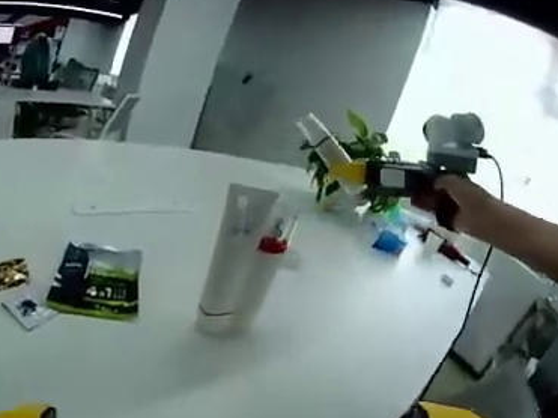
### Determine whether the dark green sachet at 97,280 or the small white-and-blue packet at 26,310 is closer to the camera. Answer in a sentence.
The small white-and-blue packet is closest.

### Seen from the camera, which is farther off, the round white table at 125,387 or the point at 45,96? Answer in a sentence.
My answer is the point at 45,96.

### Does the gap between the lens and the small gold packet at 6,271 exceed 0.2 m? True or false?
true

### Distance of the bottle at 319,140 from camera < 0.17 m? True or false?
false

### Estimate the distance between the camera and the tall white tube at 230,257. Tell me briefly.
Looks like 0.327 m.

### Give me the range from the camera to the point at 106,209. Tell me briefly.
Maybe 0.546 m.

